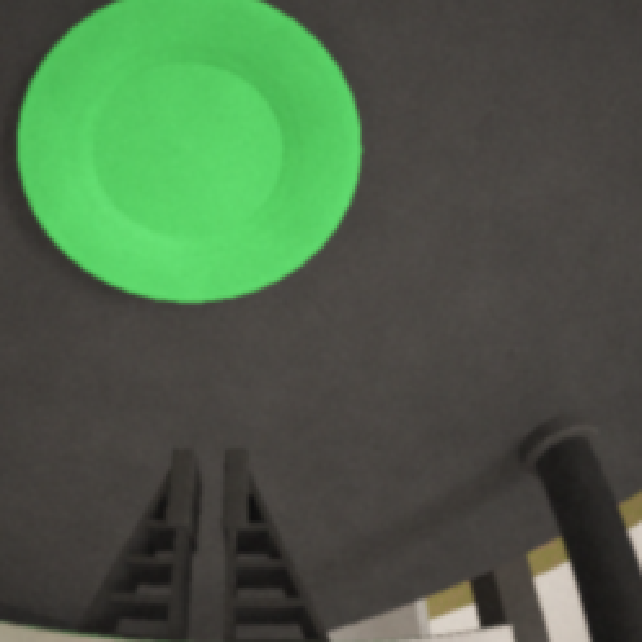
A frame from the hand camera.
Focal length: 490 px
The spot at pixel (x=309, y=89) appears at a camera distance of 216 millimeters.
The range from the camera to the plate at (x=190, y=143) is 232 millimeters.
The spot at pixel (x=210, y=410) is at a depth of 368 millimeters.
